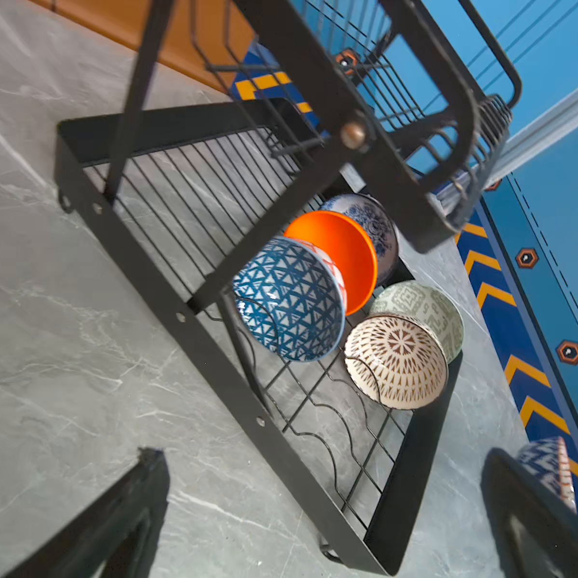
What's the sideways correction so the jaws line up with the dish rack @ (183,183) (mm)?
154 mm to the left
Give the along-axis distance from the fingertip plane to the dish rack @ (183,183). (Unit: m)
0.305 m
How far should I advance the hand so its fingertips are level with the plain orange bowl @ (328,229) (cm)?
27.2 cm
